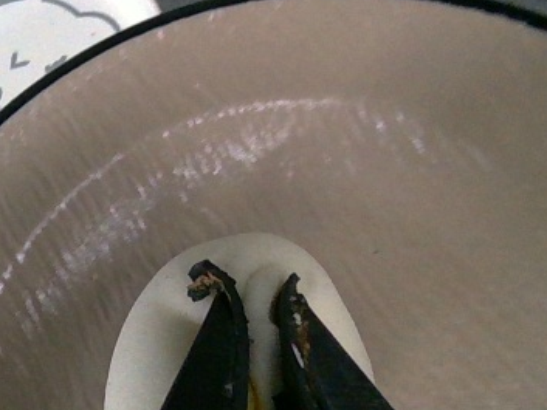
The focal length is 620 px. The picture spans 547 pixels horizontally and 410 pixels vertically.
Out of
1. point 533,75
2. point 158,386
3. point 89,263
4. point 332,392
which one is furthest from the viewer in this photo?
point 89,263

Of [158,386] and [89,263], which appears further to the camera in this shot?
[89,263]

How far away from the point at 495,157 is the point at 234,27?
7.1 cm

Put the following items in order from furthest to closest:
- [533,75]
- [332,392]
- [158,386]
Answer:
[533,75], [158,386], [332,392]

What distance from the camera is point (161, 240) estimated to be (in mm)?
166

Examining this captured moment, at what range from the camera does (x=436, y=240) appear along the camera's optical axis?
0.508 ft

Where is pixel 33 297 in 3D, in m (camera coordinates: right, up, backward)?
(-0.064, -0.025, -0.160)

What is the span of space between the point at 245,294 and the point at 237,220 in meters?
0.071

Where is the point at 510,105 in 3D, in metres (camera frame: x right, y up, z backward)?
(0.053, 0.023, -0.146)

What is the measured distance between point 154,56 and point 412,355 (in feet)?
0.323

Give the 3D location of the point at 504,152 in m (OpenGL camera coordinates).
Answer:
(0.052, 0.012, -0.149)

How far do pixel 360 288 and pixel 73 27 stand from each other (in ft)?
0.525

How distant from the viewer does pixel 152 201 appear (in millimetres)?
168

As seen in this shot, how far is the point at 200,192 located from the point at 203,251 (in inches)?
2.55

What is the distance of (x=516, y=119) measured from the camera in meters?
0.146

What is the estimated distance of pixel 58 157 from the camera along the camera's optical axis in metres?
0.163

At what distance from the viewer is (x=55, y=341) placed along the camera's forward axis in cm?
15.9

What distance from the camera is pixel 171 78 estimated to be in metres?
0.163

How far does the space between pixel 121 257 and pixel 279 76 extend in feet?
0.211

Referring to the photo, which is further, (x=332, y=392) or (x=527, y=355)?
(x=527, y=355)

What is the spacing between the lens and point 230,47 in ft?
0.527

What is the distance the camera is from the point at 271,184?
16.6 cm

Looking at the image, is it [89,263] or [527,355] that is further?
[89,263]
